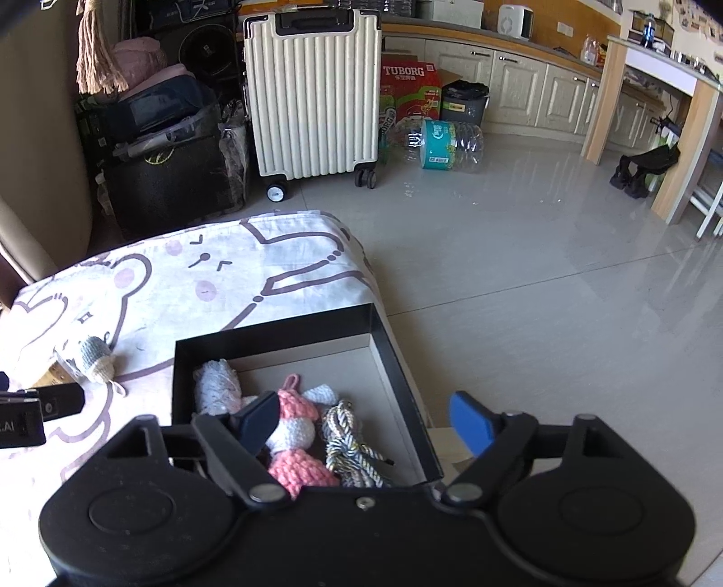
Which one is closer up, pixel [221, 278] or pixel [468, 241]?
pixel [221, 278]

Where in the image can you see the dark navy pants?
not visible

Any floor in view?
yes

